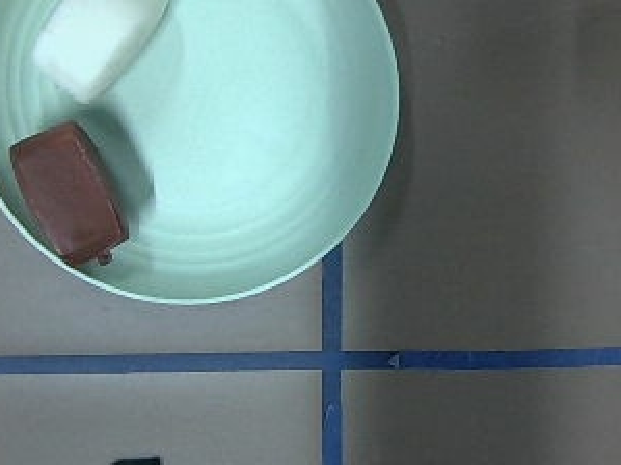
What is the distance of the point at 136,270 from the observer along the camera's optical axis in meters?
0.495

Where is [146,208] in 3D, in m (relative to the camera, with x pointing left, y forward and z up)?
(0.082, 0.496, 0.012)

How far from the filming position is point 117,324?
52.4 centimetres

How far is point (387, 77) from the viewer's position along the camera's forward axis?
45.4 cm

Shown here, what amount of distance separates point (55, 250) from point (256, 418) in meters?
0.148

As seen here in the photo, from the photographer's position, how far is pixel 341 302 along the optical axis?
515 millimetres

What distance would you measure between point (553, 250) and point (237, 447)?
202 millimetres

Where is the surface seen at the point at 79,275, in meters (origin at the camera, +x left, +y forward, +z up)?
(0.111, 0.484, -0.020)

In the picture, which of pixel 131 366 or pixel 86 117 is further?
pixel 131 366

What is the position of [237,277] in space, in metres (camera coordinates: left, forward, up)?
(0.036, 0.491, -0.022)

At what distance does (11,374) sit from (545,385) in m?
0.285

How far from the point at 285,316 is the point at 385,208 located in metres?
0.079

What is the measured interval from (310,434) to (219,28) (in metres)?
0.227

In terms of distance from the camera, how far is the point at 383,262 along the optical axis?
506mm

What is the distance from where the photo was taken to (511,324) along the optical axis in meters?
0.516

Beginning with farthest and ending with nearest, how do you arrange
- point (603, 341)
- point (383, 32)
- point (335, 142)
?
1. point (603, 341)
2. point (335, 142)
3. point (383, 32)

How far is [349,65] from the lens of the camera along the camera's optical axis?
462 millimetres

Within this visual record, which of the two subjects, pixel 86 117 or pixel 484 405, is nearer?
pixel 86 117

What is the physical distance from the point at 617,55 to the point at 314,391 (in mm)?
238

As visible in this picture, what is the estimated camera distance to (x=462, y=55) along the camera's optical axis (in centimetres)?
46.5

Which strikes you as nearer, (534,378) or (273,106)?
(273,106)

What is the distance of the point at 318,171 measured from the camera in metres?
0.484

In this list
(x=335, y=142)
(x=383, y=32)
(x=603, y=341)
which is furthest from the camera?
(x=603, y=341)
